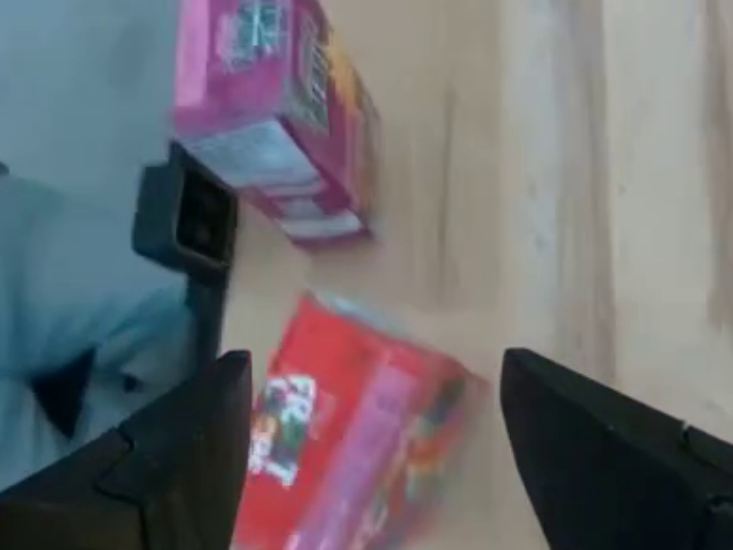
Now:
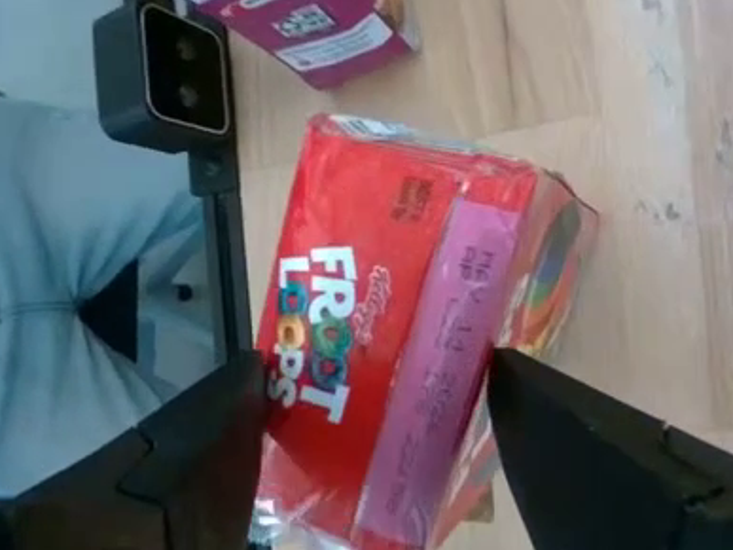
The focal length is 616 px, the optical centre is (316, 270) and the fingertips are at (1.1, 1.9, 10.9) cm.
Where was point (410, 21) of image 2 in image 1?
[375, 218]
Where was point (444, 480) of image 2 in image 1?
[350, 540]
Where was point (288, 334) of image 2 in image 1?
[264, 426]
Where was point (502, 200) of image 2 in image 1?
[411, 369]
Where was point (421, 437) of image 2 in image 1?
[340, 508]
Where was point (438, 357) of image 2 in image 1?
[357, 458]
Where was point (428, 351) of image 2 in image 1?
[352, 452]
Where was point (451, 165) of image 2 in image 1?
[382, 342]
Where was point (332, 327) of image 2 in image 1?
[294, 426]
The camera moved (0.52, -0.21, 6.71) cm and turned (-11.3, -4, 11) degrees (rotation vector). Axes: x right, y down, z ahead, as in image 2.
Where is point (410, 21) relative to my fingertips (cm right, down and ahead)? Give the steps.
Match in image 1: (375, 218)
Lens distortion: small
Without the rotation = (375, 218) rotated by (11.3, 4, -11) degrees = (398, 76)
Shift in y = 76 - 21 = 55 px
Pixels from centre = 76 - 270 = -194 px
Depth = (focal length · move down - pixels from centre · move ahead) / shift = (616 · (-0.21) - (-194) · 6.71) / 55 = (-129.36 - (-1301.74)) / 55 = 1172.38 / 55 = 21.3 cm
Right of the camera = (x - centre x) · depth / focal length = (410 - 316) · 21.3 / 616 = 3.3 cm
Down from the camera = (y - centre y) · depth / focal length = (21 - 270) · 21.3 / 616 = -8.6 cm
From the fingertips = (right, down, depth) - fingertips = (3.3, -8.6, 21.3) - (1.1, 1.9, 10.9) = (2.2, -10.5, 10.4) cm
Between the fingers? no
